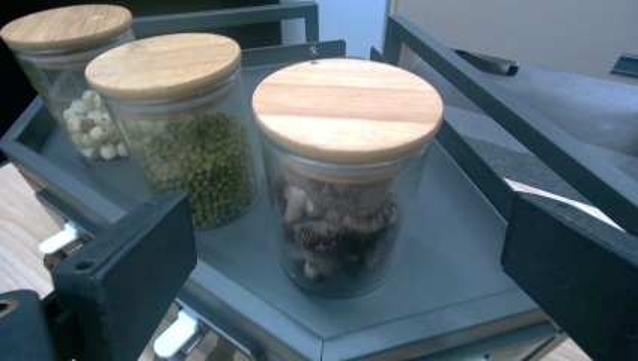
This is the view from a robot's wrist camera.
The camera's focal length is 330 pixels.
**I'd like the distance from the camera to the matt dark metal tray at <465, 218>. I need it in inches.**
7.2 inches

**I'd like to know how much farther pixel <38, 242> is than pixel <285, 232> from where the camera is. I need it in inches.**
7.6 inches

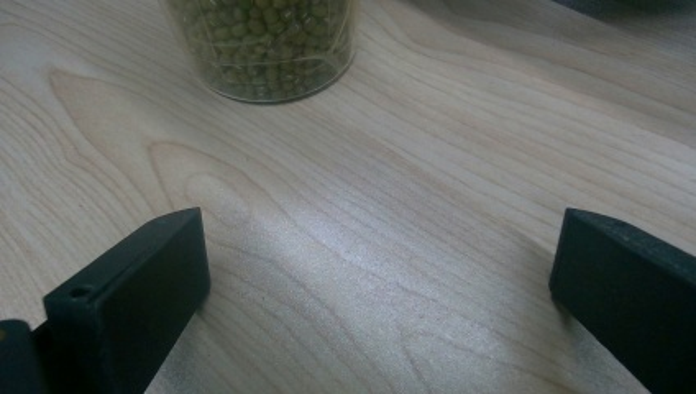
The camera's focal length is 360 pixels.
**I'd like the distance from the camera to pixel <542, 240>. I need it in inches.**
4.2 inches

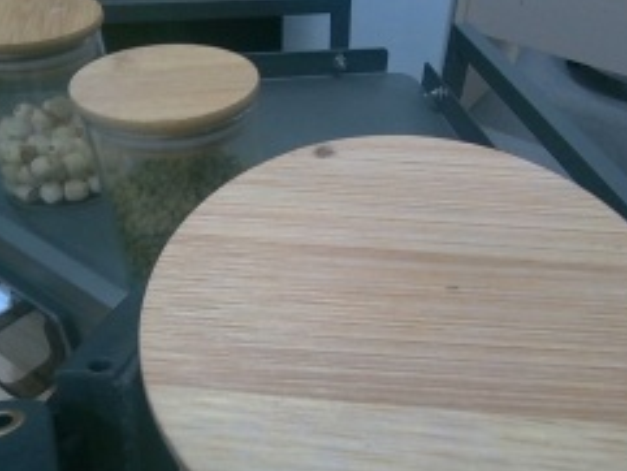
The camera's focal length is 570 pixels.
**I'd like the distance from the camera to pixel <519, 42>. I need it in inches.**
58.7 inches

